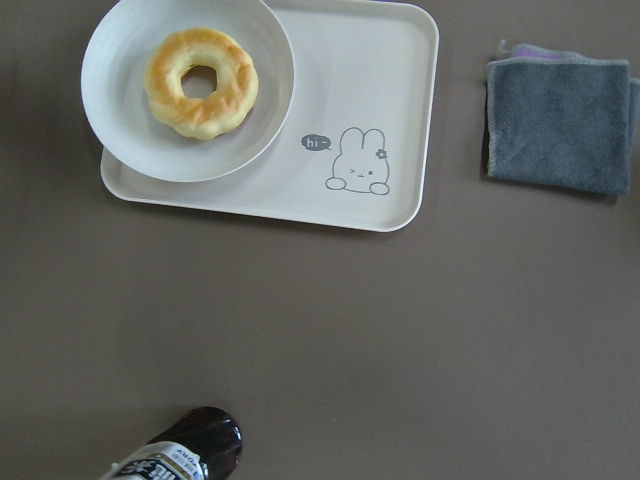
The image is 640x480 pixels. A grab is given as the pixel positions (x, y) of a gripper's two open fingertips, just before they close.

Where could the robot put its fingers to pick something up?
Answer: [[205, 89], [257, 49]]

